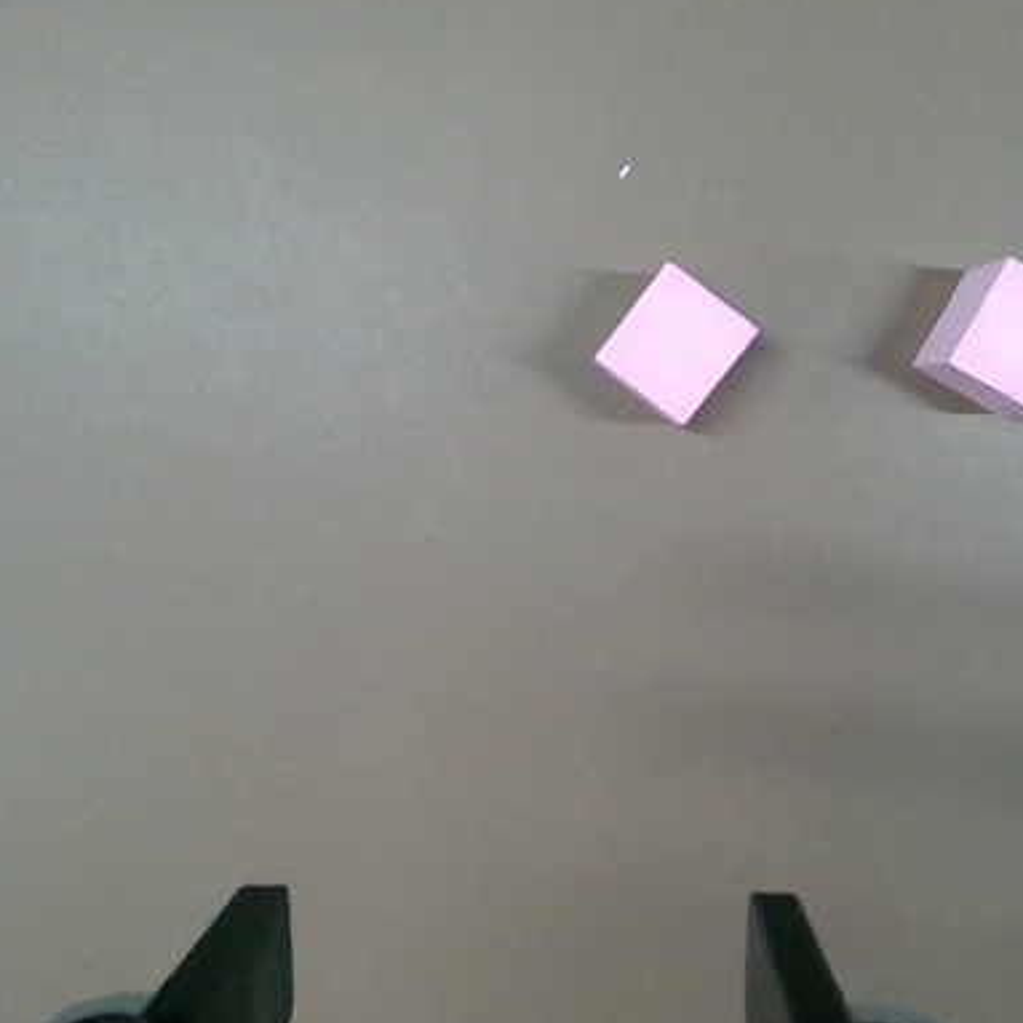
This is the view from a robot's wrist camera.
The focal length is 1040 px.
If you covered the half of the photo that doesn't show the pink block located at x=677, y=343, which half would stay visible, right or left?
Answer: right
A crop window starts centred on the image; to bring it closer to the pink block located at x=677, y=343, should it slide left or right?
Answer: right
